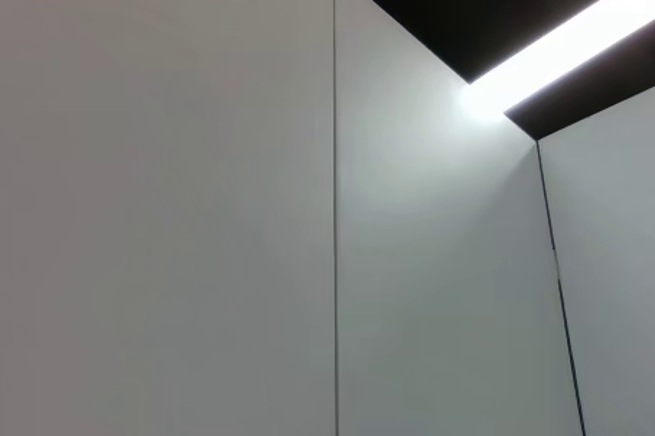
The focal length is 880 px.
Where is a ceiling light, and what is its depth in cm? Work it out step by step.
Position in the image: (585, 36)
Edge pixels: (579, 13), (602, 51)
Apparent size = √((602 - 579)² + (51 - 13)²) = 44 px
Real size ≈ 14.2 cm
Depth = focal length × real size / apparent size = 880 × 14.2 / 44 = 284.0 cm
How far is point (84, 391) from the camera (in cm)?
54.0
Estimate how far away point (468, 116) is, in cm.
108.4
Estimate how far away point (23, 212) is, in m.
0.548
